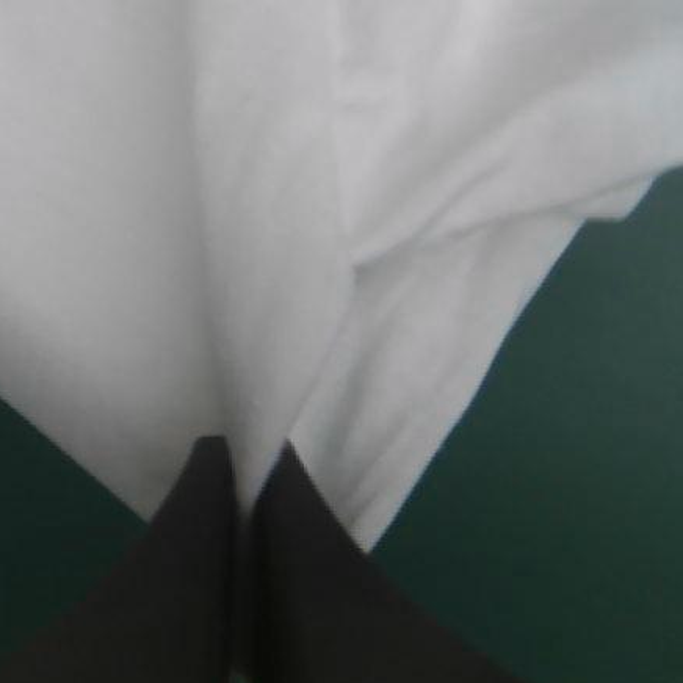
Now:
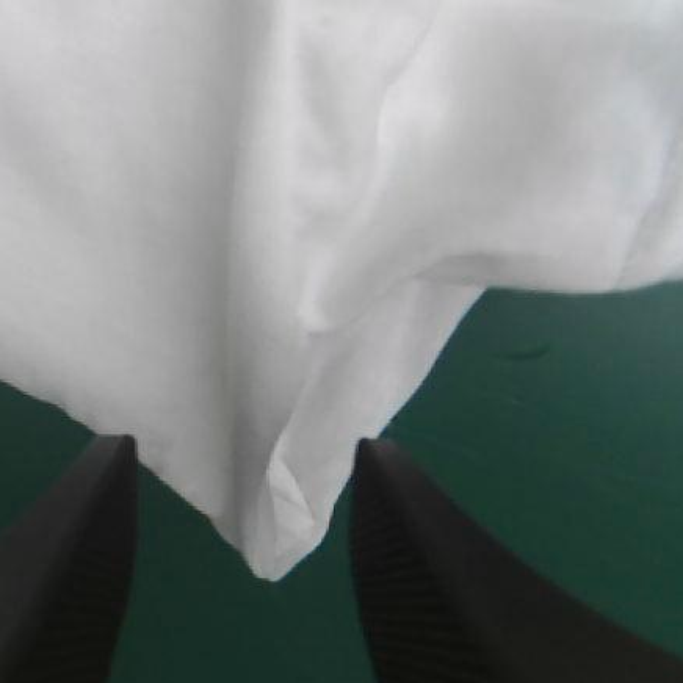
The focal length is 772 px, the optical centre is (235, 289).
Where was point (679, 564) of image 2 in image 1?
out of view
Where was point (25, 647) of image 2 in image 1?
on the gripper
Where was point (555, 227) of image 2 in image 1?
out of view
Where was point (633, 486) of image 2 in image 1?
out of view
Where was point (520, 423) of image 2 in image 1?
out of view
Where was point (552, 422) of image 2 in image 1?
out of view
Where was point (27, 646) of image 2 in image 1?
on the gripper
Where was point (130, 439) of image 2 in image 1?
on the gripper
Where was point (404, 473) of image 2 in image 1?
on the gripper
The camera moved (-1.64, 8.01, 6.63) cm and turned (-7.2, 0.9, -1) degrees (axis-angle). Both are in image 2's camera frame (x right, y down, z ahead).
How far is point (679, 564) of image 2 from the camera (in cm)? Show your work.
In image 1: out of view, so can't triangulate
Estimated depth ≈ 16.6 cm
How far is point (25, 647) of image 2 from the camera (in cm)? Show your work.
In image 1: it moves with the camera, so can't triangulate
Estimated depth ≈ 6.7 cm
